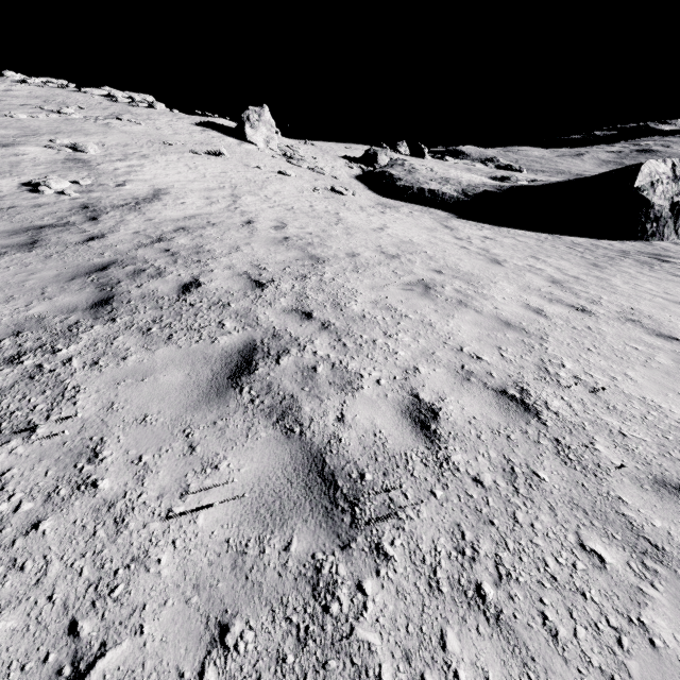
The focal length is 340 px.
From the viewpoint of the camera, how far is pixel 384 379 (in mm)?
3598

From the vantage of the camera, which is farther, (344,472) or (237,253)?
(237,253)

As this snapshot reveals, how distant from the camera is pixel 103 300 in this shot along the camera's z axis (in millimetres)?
4793

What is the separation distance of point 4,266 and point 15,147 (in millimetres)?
14462

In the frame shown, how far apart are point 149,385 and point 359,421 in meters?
2.04

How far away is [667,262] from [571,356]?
15.6 m

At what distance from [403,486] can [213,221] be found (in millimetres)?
9924

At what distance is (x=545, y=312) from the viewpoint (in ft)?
19.5

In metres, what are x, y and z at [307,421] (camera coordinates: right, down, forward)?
(-0.29, 0.72, 3.00)

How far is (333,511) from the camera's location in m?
2.29

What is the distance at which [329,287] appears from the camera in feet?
19.4

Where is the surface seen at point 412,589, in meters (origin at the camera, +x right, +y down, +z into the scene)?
(0.41, 1.41, 1.92)

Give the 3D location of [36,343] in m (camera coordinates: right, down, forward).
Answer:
(-3.36, 0.04, 3.77)

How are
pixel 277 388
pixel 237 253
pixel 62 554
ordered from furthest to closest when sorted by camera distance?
pixel 237 253 > pixel 277 388 > pixel 62 554

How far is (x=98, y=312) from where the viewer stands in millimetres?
4461

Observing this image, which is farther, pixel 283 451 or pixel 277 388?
pixel 277 388

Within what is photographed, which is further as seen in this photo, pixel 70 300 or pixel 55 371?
pixel 70 300

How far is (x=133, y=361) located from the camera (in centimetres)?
357

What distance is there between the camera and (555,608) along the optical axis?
189cm

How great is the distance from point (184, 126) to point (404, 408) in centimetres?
3281

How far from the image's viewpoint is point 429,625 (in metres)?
1.78

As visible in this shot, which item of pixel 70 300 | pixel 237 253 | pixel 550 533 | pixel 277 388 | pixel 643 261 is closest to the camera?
pixel 550 533

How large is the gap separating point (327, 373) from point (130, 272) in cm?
435
